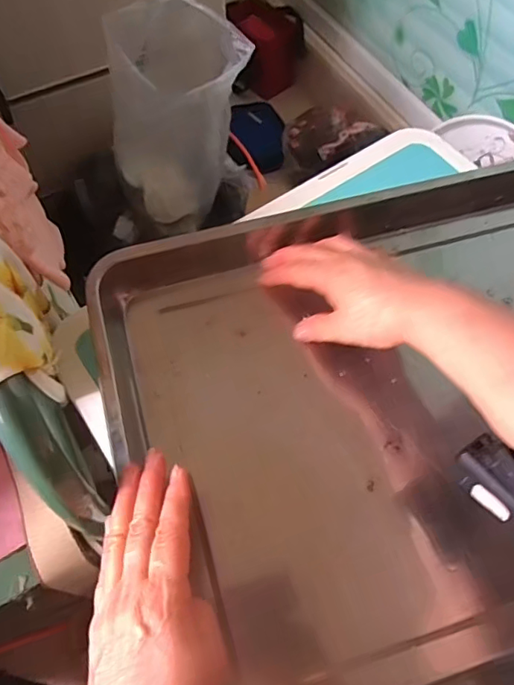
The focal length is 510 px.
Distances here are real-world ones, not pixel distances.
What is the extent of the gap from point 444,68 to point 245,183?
1.365 ft

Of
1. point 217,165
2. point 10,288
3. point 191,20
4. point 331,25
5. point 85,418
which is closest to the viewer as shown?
point 10,288

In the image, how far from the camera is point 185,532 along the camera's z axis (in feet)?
1.048

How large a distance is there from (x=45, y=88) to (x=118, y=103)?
0.164 meters

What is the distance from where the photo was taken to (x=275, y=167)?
116.9 cm

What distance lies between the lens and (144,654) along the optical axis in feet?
0.915

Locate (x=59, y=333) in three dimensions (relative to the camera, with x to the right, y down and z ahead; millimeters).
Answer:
(-180, -9, 466)

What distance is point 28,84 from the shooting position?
31.17 inches

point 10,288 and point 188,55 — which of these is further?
point 188,55

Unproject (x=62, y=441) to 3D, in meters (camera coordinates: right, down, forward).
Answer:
(-0.152, 0.077, 0.398)

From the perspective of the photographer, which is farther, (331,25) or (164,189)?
(331,25)

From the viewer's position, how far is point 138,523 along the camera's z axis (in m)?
0.326

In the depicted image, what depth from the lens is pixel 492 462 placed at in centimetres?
30.2

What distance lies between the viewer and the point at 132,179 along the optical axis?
852 millimetres

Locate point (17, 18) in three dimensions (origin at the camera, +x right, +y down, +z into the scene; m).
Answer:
(-0.344, -0.465, 0.737)

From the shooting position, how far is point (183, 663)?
276mm

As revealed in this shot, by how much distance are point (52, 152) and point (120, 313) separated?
69.1 centimetres

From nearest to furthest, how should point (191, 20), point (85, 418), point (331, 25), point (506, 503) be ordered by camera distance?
point (506, 503)
point (85, 418)
point (191, 20)
point (331, 25)

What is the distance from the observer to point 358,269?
38.5cm

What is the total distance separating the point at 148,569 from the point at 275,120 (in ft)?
3.685

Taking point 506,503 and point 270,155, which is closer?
point 506,503

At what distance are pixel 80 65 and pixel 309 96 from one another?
0.610 metres

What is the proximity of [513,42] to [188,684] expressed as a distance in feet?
2.947
